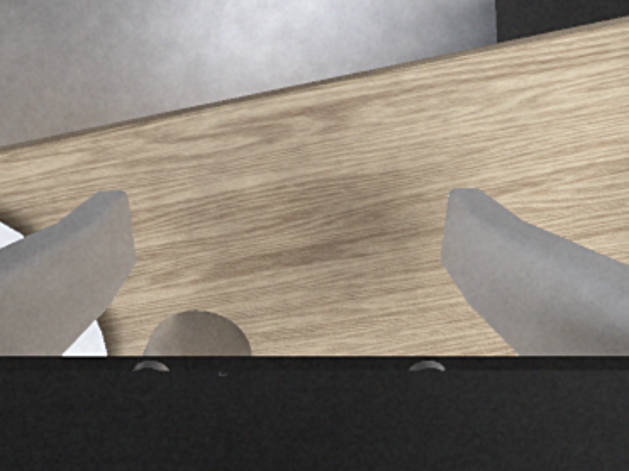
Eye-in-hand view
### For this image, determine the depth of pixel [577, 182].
315 mm

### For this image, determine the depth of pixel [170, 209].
305 mm

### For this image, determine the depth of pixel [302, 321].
347 mm

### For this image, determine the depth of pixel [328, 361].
64 mm

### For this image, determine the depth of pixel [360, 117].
288 mm

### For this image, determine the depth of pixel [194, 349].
300 mm

